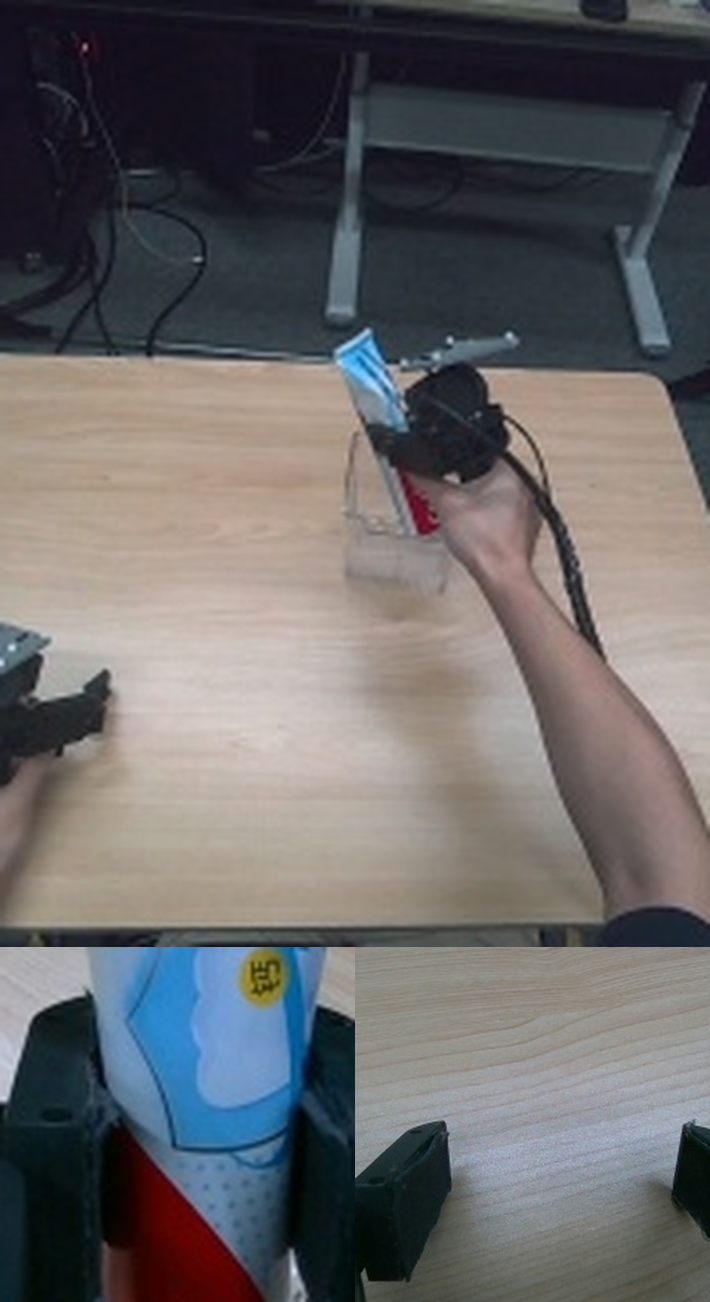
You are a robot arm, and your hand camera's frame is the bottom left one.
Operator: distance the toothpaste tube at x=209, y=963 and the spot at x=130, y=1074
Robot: Roughly 15 millimeters.
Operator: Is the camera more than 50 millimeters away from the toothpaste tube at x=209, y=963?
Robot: Yes
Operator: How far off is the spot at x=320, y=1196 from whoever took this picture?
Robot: Approximately 85 millimeters.
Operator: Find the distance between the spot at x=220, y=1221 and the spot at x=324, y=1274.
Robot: Straight line: 12 millimeters.
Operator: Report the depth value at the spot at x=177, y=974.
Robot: Around 80 millimeters.
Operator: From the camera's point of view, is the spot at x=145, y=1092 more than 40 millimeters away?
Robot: Yes
